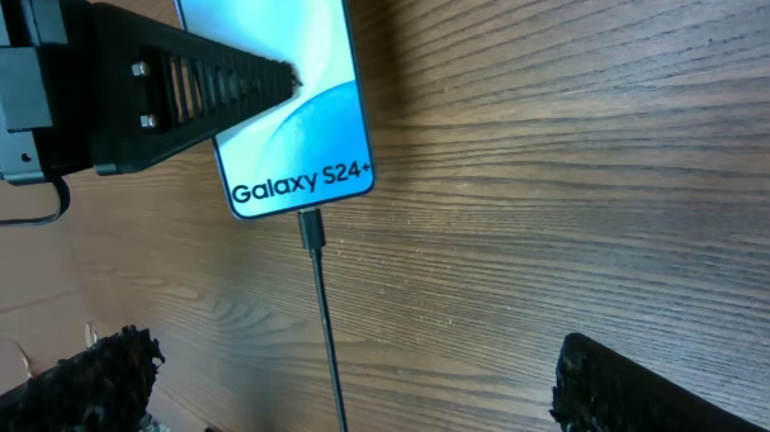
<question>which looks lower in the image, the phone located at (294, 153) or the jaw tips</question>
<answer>the jaw tips</answer>
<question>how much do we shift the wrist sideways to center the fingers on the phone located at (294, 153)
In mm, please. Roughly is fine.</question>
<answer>left by 32</answer>
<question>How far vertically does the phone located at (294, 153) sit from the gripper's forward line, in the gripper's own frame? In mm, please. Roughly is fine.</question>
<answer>up by 10</answer>
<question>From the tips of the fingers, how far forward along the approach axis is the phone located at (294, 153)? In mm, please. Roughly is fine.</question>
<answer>118</answer>
